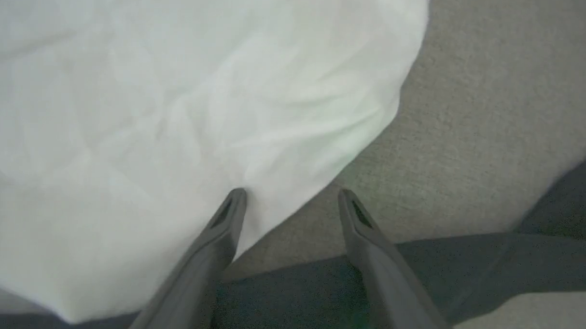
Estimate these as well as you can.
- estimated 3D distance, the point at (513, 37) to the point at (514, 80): 1.3 inches
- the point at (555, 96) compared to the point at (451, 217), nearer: the point at (451, 217)
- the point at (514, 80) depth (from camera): 6.0 inches
